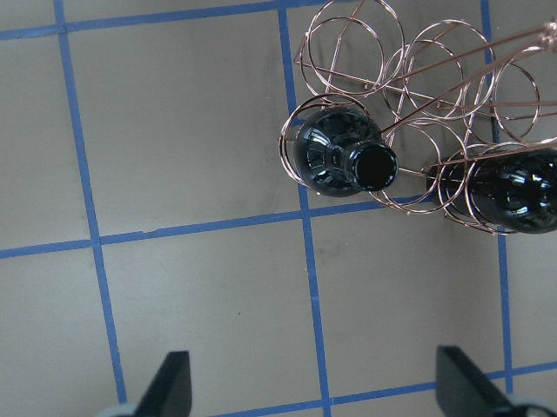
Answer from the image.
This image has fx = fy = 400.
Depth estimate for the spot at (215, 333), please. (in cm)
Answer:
Around 48.4 cm.
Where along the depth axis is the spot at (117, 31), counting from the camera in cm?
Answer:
Around 44.1 cm.
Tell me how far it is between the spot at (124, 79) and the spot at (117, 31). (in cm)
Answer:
Around 5.2 cm.
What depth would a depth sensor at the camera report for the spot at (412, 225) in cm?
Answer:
Around 48.5 cm.
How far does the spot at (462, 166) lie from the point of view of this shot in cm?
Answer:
Around 40.2 cm.
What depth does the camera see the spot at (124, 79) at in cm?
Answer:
Around 44.7 cm.
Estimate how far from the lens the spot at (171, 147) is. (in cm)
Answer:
Around 45.8 cm.
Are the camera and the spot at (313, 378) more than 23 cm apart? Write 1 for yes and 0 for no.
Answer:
1
